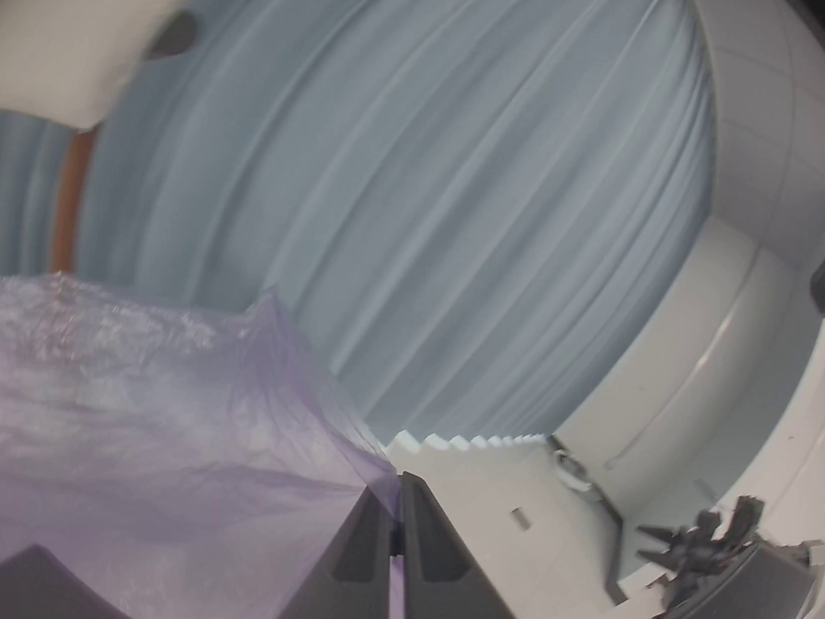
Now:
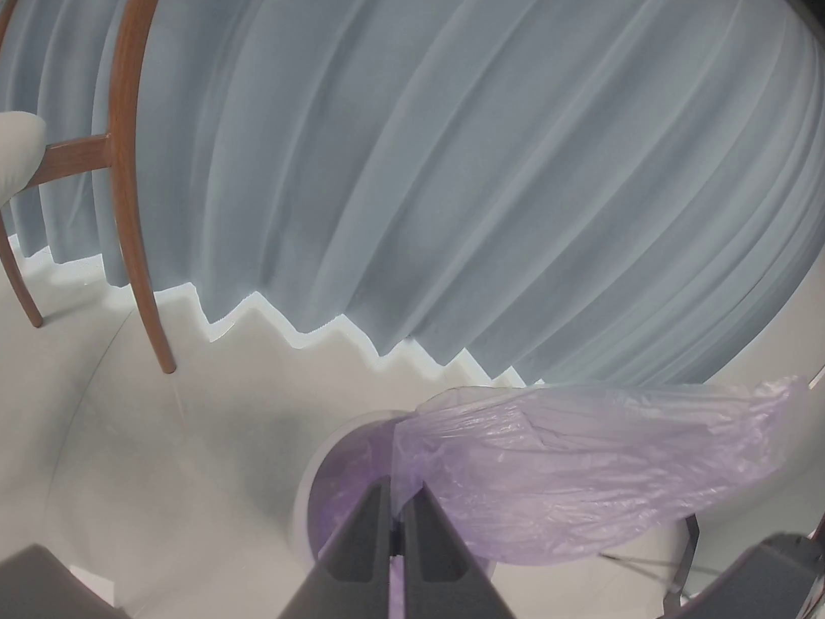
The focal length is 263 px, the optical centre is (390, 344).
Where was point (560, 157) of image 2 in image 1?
[408, 277]
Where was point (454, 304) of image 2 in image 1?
[338, 397]
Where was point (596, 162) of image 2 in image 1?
[436, 278]
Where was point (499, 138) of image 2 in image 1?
[353, 280]
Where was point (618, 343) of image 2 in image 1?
[489, 394]
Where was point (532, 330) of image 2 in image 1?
[409, 404]
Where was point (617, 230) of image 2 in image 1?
[464, 318]
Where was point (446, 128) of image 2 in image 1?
[313, 271]
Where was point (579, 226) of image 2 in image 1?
[426, 330]
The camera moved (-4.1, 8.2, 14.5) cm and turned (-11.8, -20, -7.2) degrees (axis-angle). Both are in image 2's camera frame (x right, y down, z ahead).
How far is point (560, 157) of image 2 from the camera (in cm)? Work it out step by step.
Same point in image 1: (408, 277)
Lens distortion: too large to triangulate
Estimated depth ≈ 35.0 cm
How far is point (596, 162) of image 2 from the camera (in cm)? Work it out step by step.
Same point in image 1: (436, 278)
Lens distortion: too large to triangulate
Estimated depth ≈ 32.1 cm
